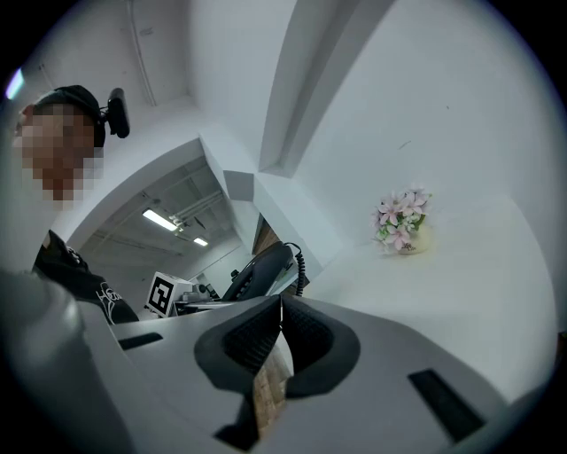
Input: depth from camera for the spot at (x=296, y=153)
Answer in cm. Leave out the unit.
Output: 67.0
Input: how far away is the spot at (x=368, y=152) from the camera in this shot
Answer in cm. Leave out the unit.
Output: 38.6
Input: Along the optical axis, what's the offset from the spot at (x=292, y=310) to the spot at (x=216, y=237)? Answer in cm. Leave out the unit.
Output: 494.8
